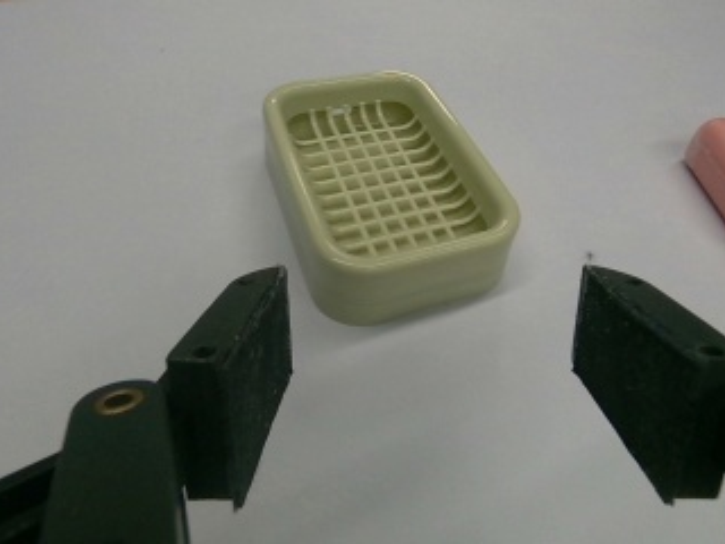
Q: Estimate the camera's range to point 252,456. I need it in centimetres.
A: 8.0 centimetres
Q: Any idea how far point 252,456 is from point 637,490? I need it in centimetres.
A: 14.3 centimetres
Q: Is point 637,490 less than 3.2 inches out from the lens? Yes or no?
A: no
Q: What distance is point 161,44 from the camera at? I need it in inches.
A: 12.6 inches
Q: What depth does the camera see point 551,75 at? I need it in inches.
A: 12.6 inches
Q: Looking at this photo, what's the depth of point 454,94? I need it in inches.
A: 11.8 inches
